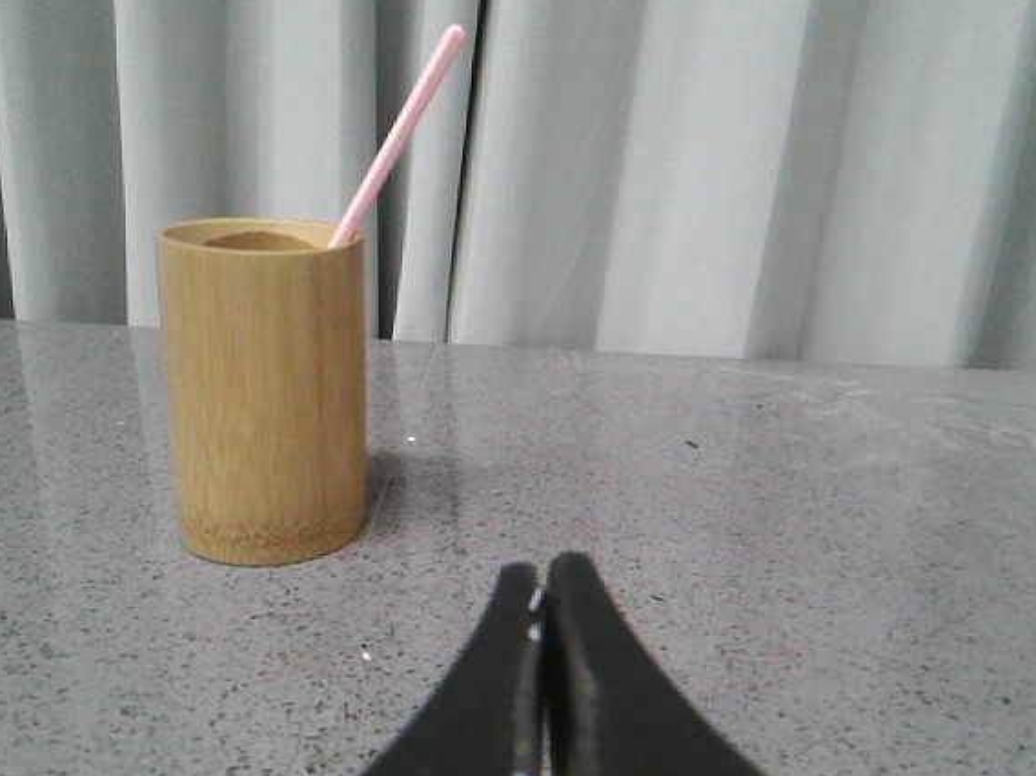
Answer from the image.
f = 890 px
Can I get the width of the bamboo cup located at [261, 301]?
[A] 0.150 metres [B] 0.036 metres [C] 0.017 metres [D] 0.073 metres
[D] 0.073 metres
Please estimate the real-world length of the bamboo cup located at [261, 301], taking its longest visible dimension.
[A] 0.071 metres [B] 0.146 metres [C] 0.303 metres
[B] 0.146 metres
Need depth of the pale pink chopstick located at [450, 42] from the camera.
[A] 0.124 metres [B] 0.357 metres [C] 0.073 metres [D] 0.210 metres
[B] 0.357 metres
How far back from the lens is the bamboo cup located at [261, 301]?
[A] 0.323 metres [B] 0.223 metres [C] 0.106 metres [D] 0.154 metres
[A] 0.323 metres
